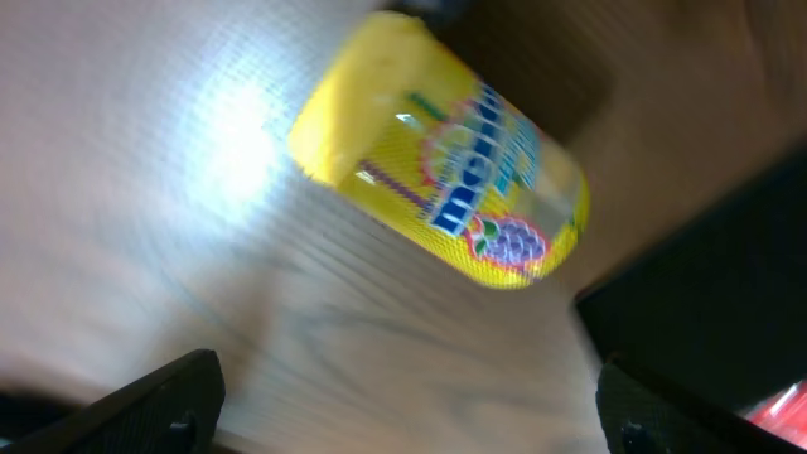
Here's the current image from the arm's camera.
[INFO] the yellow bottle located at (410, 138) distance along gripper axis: 4 cm
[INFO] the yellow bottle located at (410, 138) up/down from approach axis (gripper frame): up 5 cm
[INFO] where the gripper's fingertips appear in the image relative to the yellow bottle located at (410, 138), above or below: below
